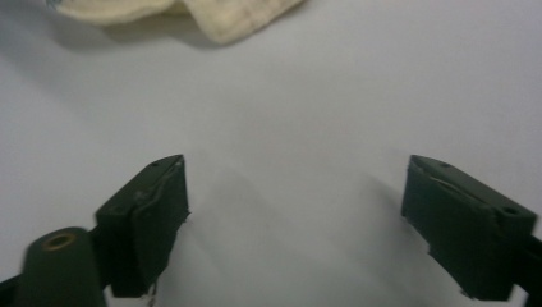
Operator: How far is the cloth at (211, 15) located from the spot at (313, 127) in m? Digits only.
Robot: 0.09
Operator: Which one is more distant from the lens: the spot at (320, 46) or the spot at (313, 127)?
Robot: spot at (320, 46)
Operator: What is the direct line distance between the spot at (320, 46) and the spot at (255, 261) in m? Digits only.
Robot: 0.12
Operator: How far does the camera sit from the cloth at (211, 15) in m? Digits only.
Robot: 0.16
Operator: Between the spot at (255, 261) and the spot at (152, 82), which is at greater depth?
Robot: spot at (152, 82)
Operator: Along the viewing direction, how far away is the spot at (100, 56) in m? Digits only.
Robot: 0.16
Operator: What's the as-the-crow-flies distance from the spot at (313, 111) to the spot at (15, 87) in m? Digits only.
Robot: 0.16
